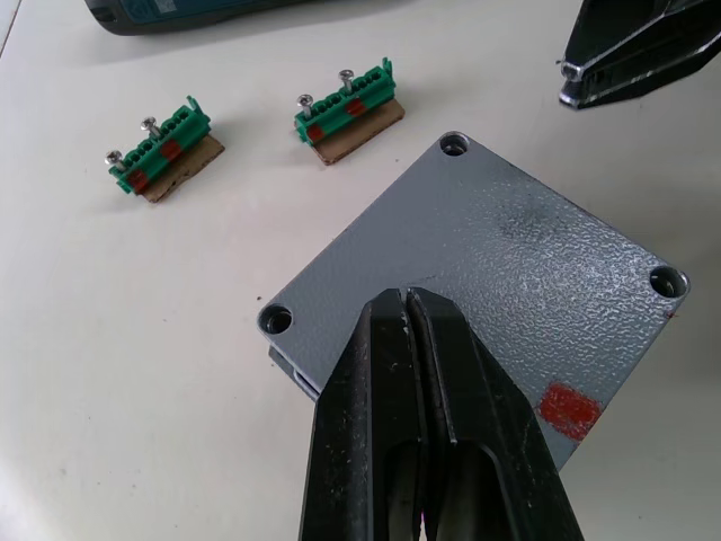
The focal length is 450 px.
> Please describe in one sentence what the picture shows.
A black gripper is positioned over a grey metallic panel with a red mark, near two green components bearing screws, on a pale surface.
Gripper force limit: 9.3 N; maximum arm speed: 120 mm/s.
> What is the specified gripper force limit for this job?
9.3 N
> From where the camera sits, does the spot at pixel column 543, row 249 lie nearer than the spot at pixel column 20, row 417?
yep
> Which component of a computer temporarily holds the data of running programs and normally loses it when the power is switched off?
Random-access memory (RAM)
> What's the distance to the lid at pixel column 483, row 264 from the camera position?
11.0 centimeters
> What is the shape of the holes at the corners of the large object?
Round
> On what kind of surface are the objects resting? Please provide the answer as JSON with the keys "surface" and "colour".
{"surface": "smooth flat surface", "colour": "off-white"}
